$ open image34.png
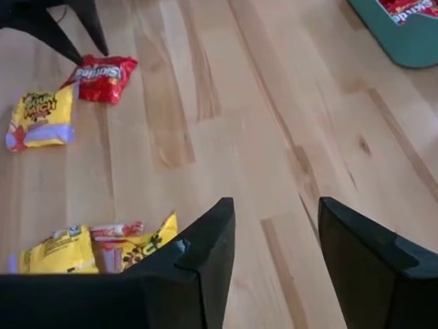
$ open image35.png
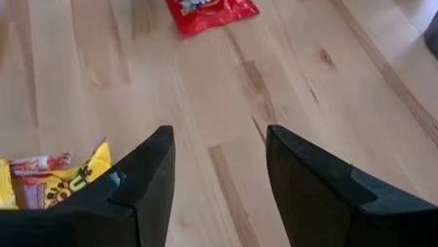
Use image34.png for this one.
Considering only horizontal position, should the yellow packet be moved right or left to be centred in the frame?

right

